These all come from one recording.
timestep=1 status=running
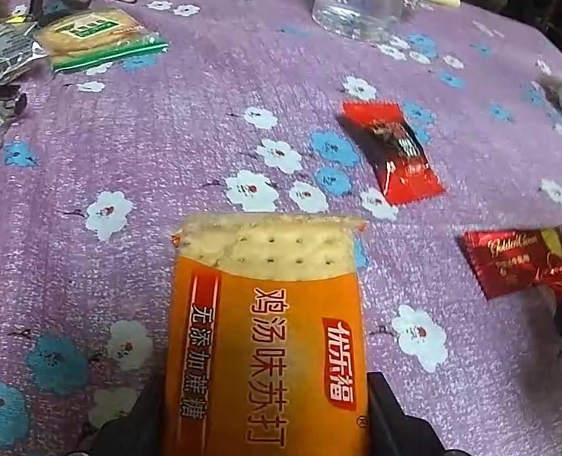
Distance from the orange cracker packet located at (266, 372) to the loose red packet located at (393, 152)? 13.8 cm
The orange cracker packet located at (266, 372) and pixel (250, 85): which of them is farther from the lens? Pixel (250, 85)
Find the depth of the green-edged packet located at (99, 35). 24.9 cm
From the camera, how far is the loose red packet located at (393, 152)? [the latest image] 19.9 cm
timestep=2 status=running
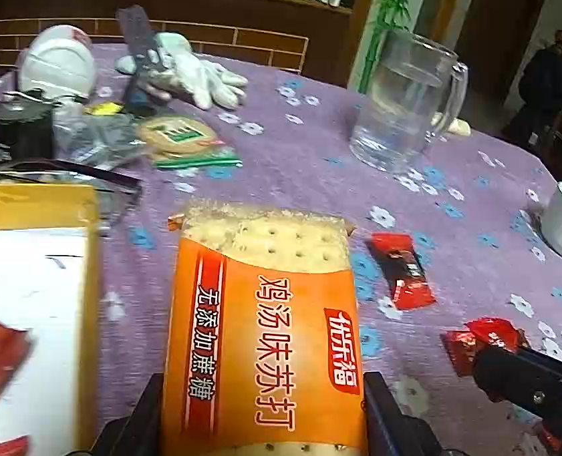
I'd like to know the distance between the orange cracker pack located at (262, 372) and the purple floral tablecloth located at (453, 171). 45.3 cm
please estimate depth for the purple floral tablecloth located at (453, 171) 48.4 cm
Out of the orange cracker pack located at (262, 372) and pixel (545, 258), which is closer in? The orange cracker pack located at (262, 372)
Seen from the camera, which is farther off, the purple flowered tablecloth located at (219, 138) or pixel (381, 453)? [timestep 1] The purple flowered tablecloth located at (219, 138)
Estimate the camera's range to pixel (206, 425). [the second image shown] 9.2 cm
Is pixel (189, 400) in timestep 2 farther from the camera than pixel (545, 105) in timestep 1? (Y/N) N
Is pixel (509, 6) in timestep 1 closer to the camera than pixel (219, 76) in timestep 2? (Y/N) N
